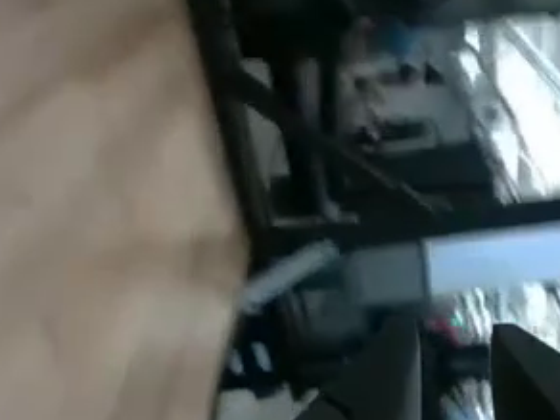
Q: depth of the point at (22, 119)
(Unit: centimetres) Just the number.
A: 35.3
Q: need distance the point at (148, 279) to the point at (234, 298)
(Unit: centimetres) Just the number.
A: 22.7
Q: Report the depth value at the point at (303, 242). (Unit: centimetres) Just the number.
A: 81.2
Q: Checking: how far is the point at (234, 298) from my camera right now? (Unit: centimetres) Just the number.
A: 69.8
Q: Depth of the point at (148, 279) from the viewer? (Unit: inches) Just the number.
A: 18.9
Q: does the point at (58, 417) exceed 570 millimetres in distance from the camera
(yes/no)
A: no
